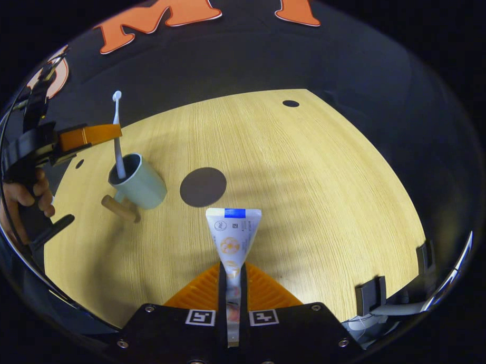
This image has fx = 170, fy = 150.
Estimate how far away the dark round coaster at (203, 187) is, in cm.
31.9
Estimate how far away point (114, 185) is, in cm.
21.7
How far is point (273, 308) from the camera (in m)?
0.077
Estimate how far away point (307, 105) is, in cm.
40.6
